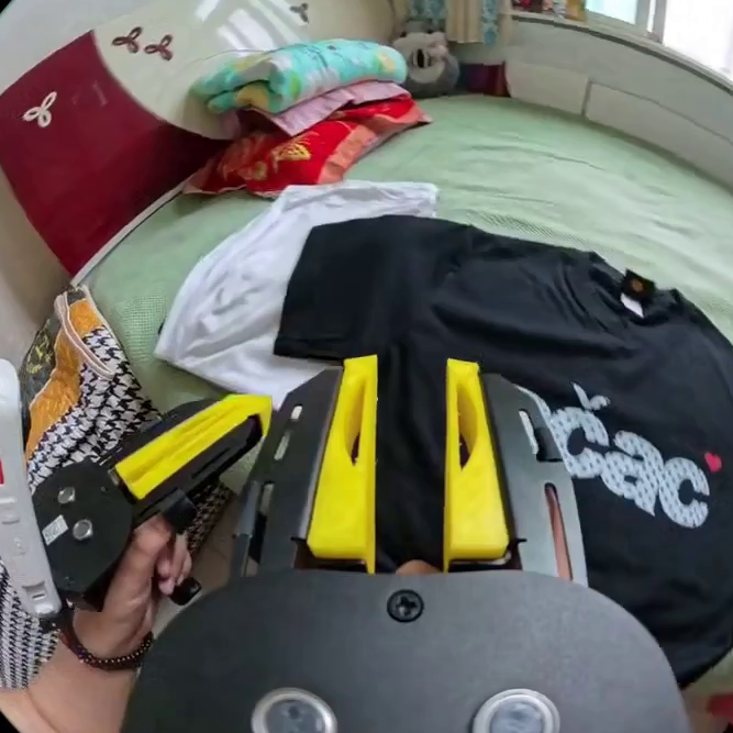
- Measure how much further back the surface at (455, 102) is relative to the green bed seen at (589, 179).
- around 374 mm
- Less than 1100 mm between the lens and the surface at (308, 108)?
- yes
- Estimate the true distance between the surface at (235, 591) and the green bed seen at (589, 179).
- around 787 mm
- Is the surface at (614, 279) less than 200 mm away from where the picture was taken?
- no
- How far is the surface at (278, 211) from where the picture was taken?
- around 423 mm
- how far away is the surface at (235, 591) from the camera in this shot
- around 48 mm
- Give the depth of the surface at (197, 190) relative to the camera.
- around 606 mm
- Estimate, in the real 3D scene, the distance from the surface at (576, 276) to the surface at (455, 102).
- around 998 mm
